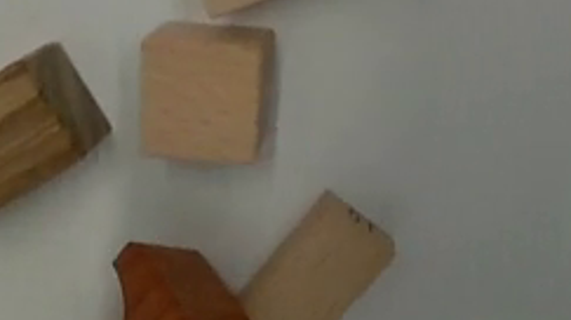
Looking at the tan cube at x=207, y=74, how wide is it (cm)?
3.0 cm
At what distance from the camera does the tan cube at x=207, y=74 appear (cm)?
22.2 cm
